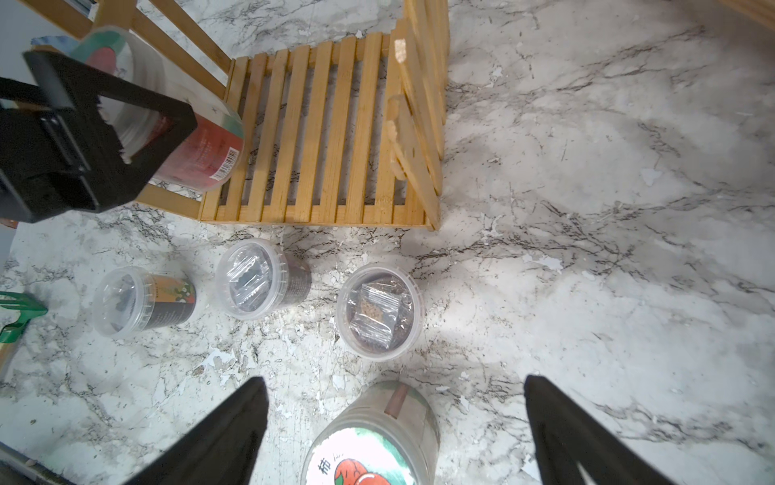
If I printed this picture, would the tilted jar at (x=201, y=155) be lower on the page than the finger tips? no
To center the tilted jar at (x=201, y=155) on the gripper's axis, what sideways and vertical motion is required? 0.155m to the left and 0.047m up
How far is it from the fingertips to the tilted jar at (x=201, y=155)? 0.229m
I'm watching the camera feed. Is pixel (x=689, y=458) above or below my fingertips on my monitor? below
